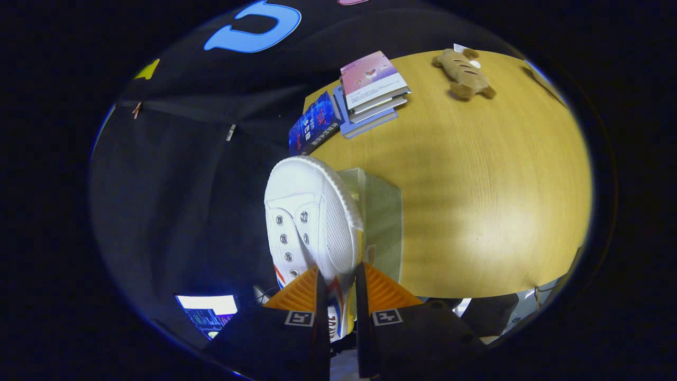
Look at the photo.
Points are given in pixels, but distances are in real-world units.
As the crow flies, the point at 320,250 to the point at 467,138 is 37 cm.
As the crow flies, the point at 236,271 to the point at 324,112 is 96 cm.
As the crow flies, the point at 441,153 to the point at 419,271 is 30 cm.
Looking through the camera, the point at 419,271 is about 32 cm away.
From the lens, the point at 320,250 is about 12 cm away.
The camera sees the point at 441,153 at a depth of 32 cm.
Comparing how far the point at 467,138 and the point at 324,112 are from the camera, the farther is the point at 324,112.
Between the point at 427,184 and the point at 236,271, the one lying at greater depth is the point at 236,271.
